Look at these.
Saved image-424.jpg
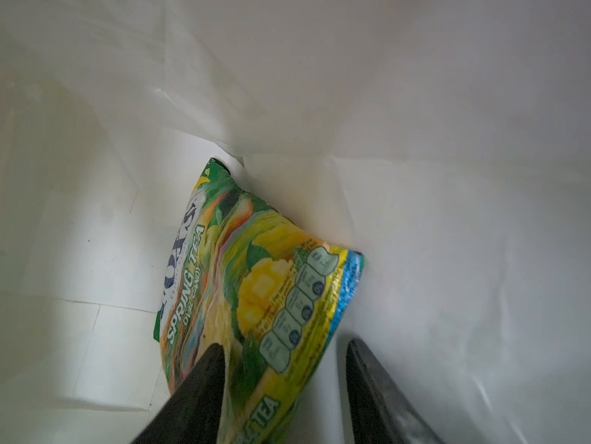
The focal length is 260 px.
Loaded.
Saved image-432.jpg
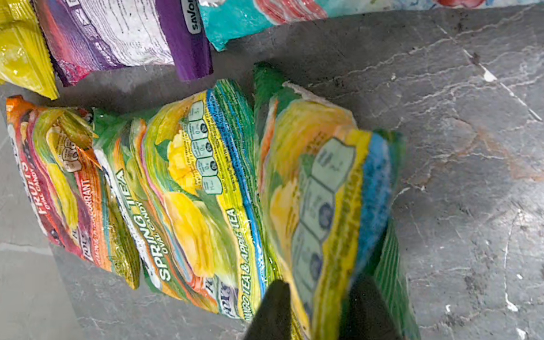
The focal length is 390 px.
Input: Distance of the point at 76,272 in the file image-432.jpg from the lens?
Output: 461 mm
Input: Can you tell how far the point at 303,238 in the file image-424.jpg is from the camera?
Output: 97 mm
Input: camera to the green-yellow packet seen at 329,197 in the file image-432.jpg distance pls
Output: 96 mm
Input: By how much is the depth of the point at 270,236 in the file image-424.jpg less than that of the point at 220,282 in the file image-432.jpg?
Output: 125 mm
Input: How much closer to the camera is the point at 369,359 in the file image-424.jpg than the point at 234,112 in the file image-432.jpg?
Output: 95 mm
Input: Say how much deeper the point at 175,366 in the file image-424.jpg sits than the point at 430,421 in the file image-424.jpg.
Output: 45 mm
